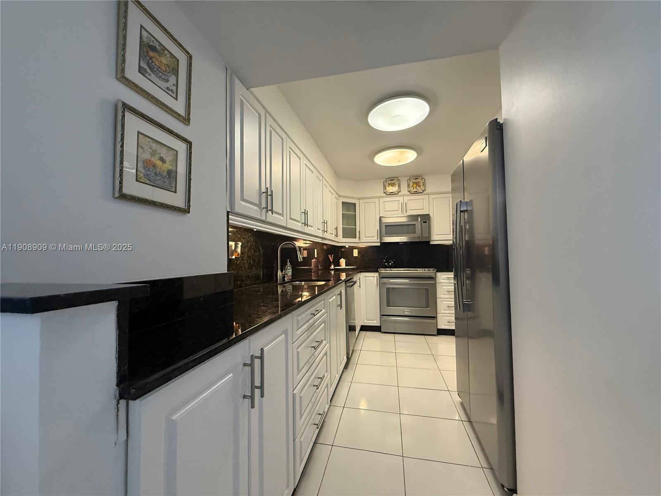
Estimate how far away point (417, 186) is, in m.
4.136
